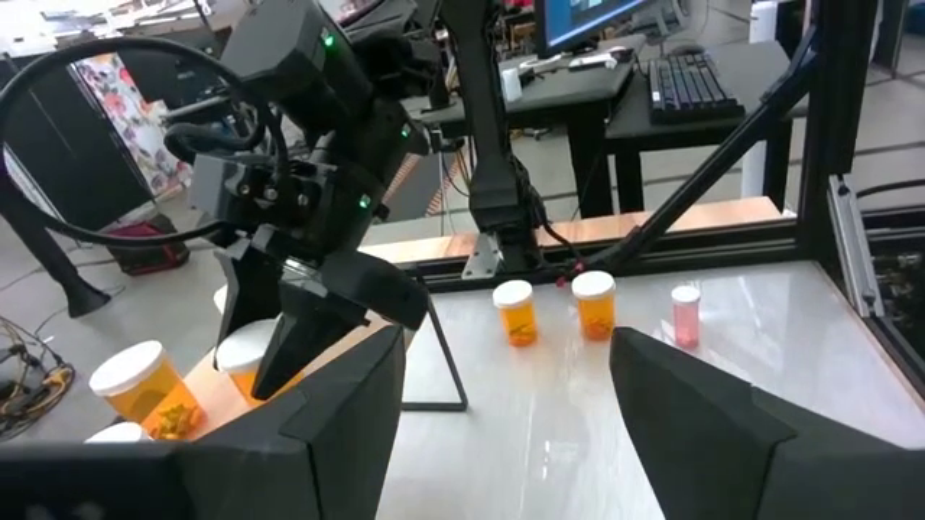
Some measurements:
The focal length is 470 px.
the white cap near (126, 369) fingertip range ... 12.6 in
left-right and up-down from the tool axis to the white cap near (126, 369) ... 9.5 in to the left / 4.7 in down
